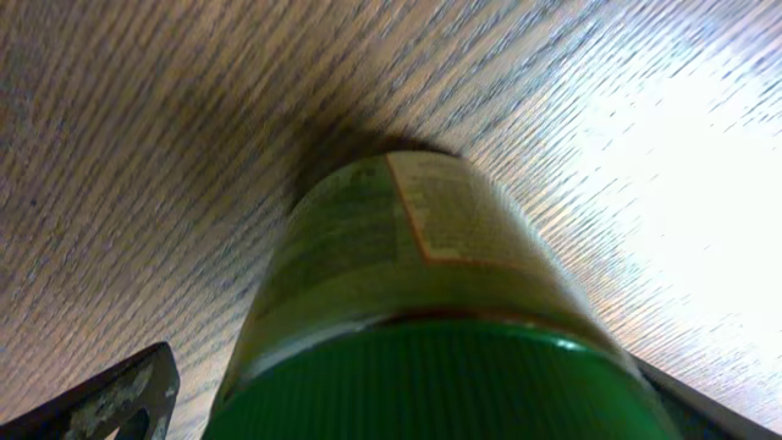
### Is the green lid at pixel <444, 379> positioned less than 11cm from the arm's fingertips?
yes

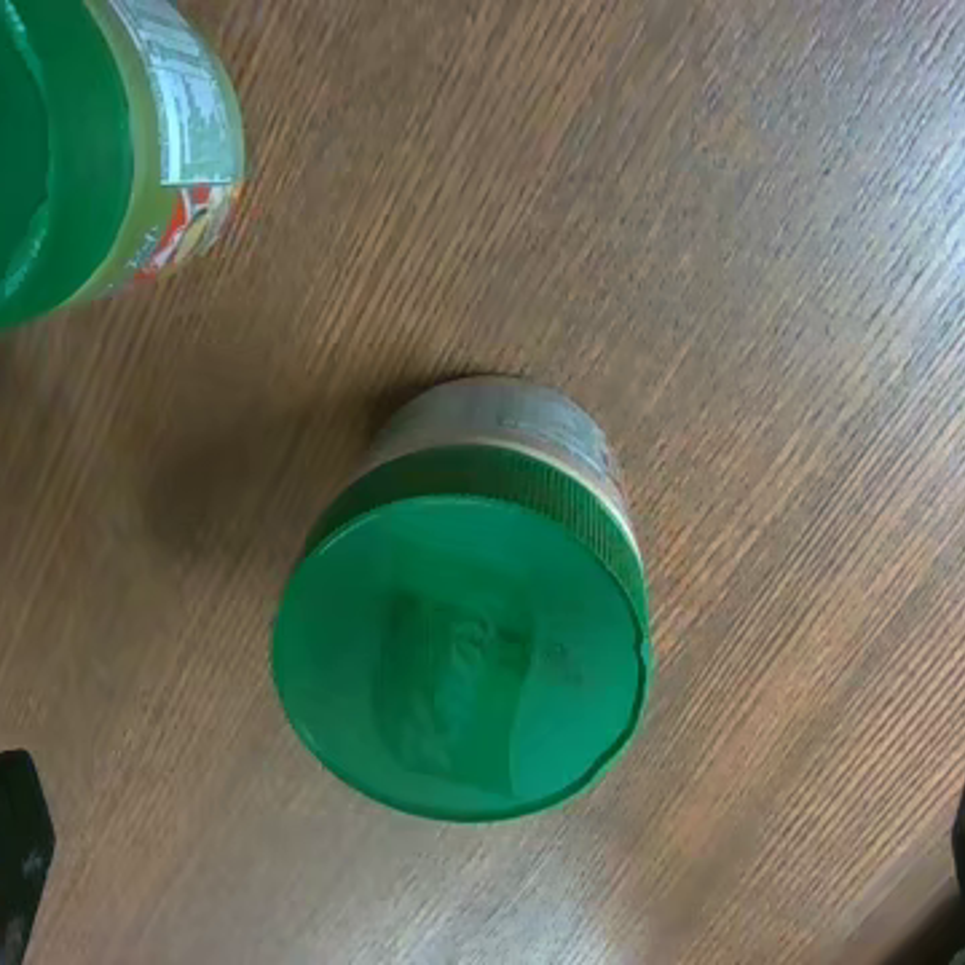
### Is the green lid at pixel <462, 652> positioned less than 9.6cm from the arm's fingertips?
yes

